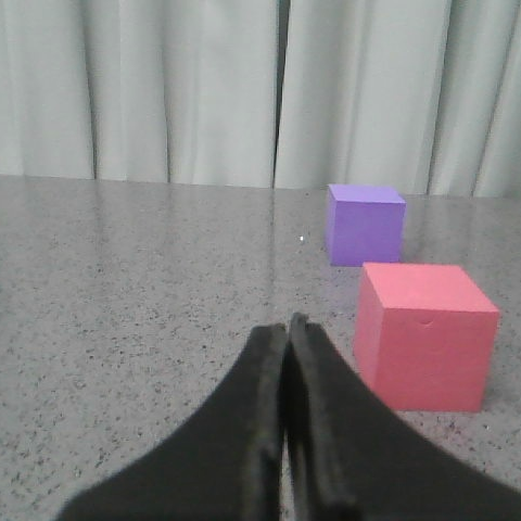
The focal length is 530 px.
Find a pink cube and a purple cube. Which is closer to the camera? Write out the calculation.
Pink cube: pixel (427, 325), depth ≈ 27.7 cm
Purple cube: pixel (364, 214), depth ≈ 46.2 cm
Comparison: 27.7 < 46.2
Closer: pink cube
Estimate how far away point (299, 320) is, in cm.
11.4
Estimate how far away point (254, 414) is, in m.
0.076
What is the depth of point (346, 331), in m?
0.369
